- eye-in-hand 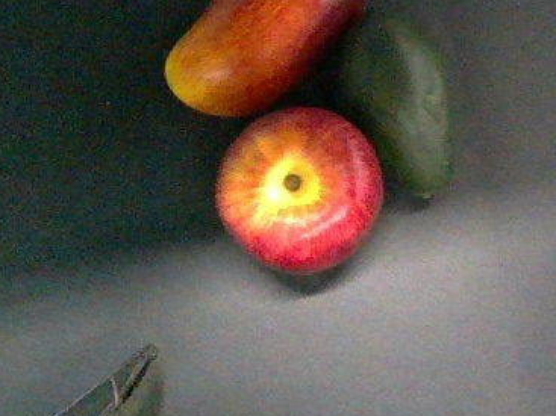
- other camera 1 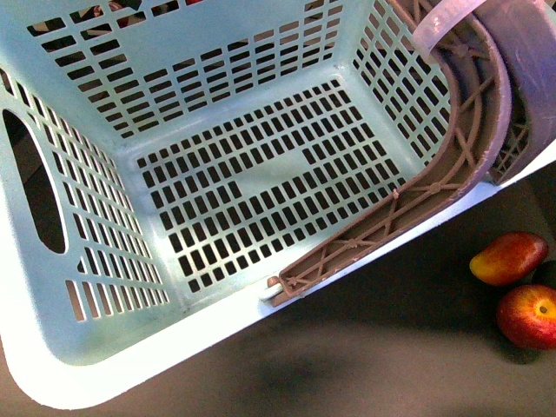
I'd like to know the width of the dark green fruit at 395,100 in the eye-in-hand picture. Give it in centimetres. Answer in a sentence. Width-wise, the dark green fruit at 395,100 in the eye-in-hand picture comes in at 4.6 cm.
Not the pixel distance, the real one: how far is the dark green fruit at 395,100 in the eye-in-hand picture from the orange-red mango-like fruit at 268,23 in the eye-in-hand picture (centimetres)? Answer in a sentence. A string stretched from the dark green fruit at 395,100 in the eye-in-hand picture to the orange-red mango-like fruit at 268,23 in the eye-in-hand picture would measure 6.9 cm.
